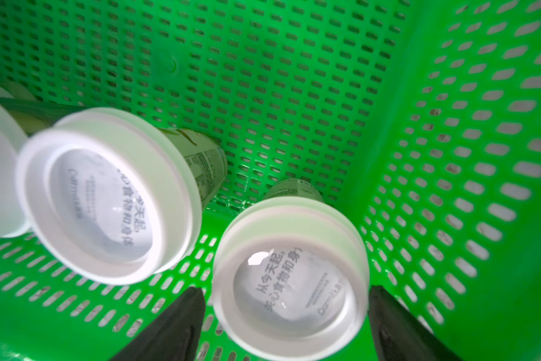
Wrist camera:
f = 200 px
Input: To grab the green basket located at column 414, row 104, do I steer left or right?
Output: Right
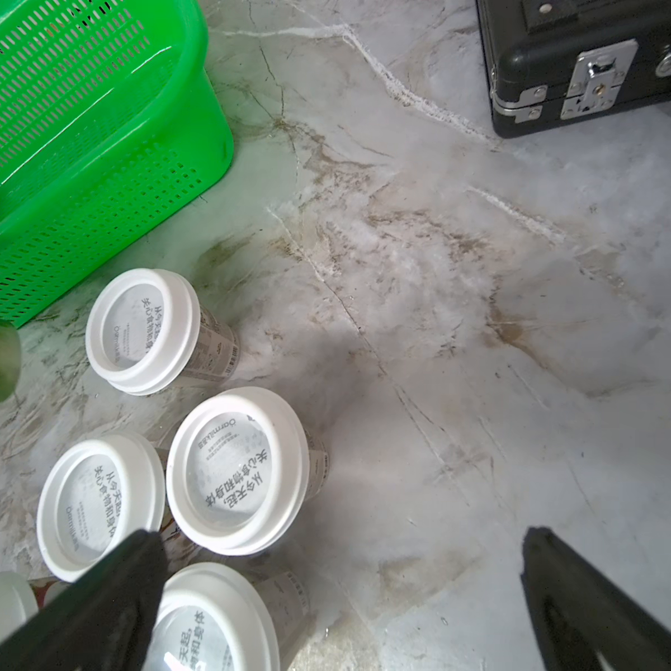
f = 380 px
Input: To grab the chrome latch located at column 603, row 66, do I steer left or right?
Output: Right
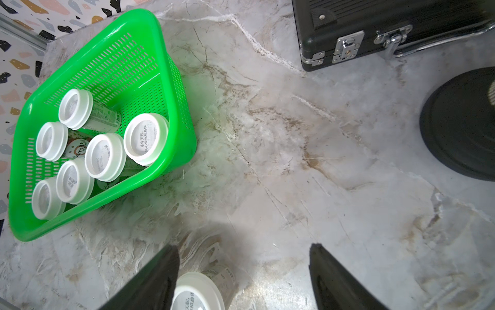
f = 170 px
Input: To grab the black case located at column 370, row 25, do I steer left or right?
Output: Right
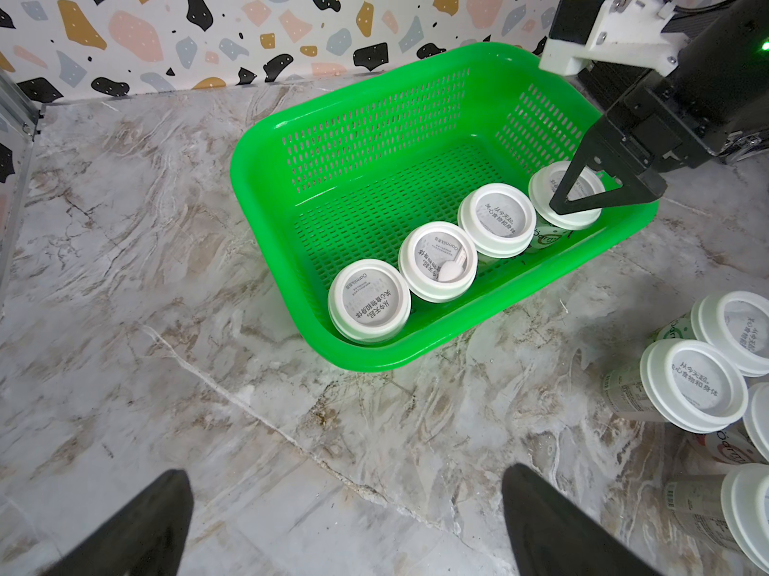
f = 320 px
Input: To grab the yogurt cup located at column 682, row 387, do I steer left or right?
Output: Right
